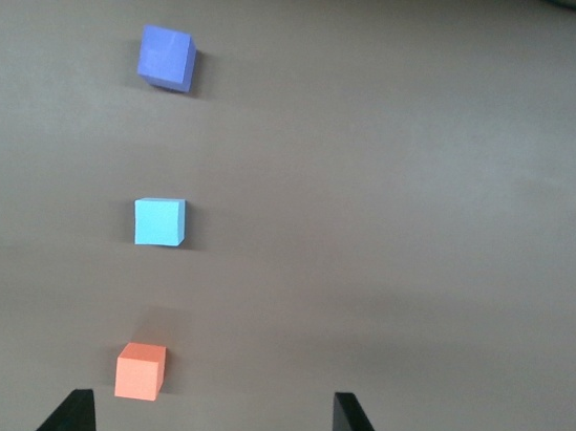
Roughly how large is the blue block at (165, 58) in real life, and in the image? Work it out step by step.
Physical size ≈ 6.8 cm
Edges: (140, 54), (193, 63)
Apparent size = √((193 − 140)² + (63 − 54)²) = 54 px
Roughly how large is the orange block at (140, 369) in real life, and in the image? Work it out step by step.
Physical size ≈ 7.9 cm
Edges: (137, 397), (143, 344)
Apparent size = √((143 − 137)² + (397 − 344)²) = 53 px
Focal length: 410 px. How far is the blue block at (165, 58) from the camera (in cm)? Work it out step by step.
Depth = focal length × physical size ÷ apparent size = 410 × 6.8 ÷ 54 = 51.6 cm
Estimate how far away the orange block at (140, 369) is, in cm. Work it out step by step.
Depth = focal length × physical size ÷ apparent size = 410 × 7.9 ÷ 53 = 61.1 cm
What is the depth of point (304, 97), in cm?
57.9
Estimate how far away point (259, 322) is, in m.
0.640
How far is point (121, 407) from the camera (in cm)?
66.8
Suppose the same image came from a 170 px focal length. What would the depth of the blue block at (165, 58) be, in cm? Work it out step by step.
Depth = focal length × physical size ÷ apparent size = 170 × 6.8 ÷ 54 = 21.4 cm
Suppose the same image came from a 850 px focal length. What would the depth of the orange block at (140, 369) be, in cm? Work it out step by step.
Depth = focal length × physical size ÷ apparent size = 850 × 7.9 ÷ 53 = 126.7 cm
